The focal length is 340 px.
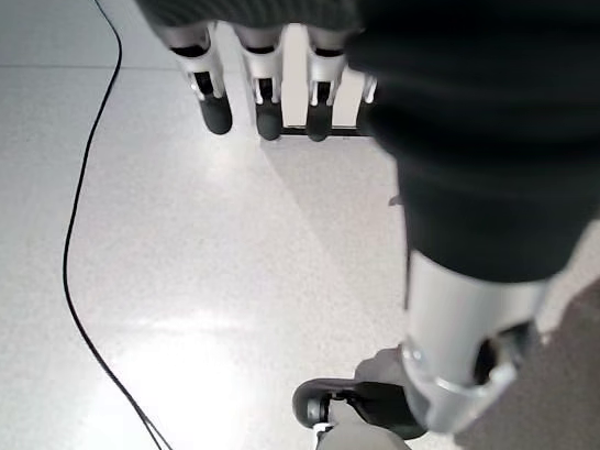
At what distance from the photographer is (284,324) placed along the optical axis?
18.99 inches

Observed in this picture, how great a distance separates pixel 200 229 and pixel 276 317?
0.192 m

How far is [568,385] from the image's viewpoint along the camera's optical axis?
46.2cm

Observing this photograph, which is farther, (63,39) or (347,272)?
(63,39)

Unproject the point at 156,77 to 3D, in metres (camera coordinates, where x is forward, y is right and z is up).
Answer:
(0.680, -0.280, 0.285)

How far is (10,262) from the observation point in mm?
546

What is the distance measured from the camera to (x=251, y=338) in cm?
47.9

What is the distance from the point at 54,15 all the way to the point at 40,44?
8.1 centimetres

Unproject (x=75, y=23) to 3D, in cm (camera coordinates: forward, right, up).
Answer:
(74.9, -47.9, 42.6)

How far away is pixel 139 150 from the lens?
0.619 m

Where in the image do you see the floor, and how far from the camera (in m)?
[167, 286], 0.516 m

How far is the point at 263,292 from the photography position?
503mm

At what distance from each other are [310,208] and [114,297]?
0.337 meters

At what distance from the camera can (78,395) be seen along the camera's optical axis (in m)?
0.457

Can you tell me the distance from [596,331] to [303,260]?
1.412ft

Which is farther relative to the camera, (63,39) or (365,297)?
(63,39)

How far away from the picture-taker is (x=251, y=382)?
456 mm
